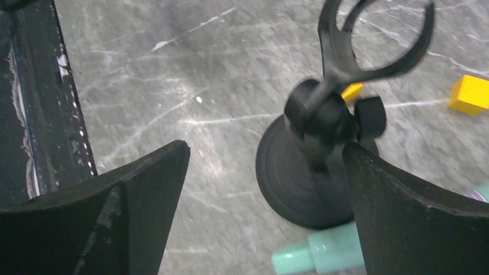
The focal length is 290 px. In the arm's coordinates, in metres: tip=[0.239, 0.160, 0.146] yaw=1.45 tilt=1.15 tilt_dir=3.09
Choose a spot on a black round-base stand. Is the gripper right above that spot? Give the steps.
Black round-base stand: pixel (318, 210)
Spot straight below the gripper: (289, 169)
Error right in the picture ≈ 0.024 m
Error up in the picture ≈ -0.035 m
Picture right, in the arm's axes = (cos(yaw), sin(yaw)) = (cos(1.45), sin(1.45)) = (0.121, 0.993)
Picture up, in the arm's axes = (-sin(yaw), cos(yaw)) = (-0.993, 0.121)
Move = error right * picture right + error up * picture up = 0.024 * (0.121, 0.993) + (-0.035) * (-0.993, 0.121) = (0.038, 0.020) m
Target = tip + move = (0.239, 0.160) + (0.038, 0.020) = (0.277, 0.180) m
Distance to move = sqrt(0.038^2 + 0.020^2) = 0.043 m
Lined up (within 0.02 m)? 0.043 >= 0.02, so no
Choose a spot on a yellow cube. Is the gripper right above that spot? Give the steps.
Yellow cube: pixel (472, 89)
Spot straight below the gripper: (289, 169)
Error right in the picture ≈ 0.161 m
Error up in the picture ≈ 0.065 m
Picture right, in the arm's axes = (cos(yaw), sin(yaw)) = (cos(1.45), sin(1.45)) = (0.121, 0.993)
Picture up, in the arm's axes = (-sin(yaw), cos(yaw)) = (-0.993, 0.121)
Move = error right * picture right + error up * picture up = 0.161 * (0.121, 0.993) + 0.065 * (-0.993, 0.121) = (-0.045, 0.168) m
Target = tip + move = (0.239, 0.160) + (-0.045, 0.168) = (0.194, 0.328) m
Distance to move = sqrt((-0.045)^2 + 0.168^2) = 0.174 m
Lined up (within 0.02 m)? 0.174 >= 0.02, so no
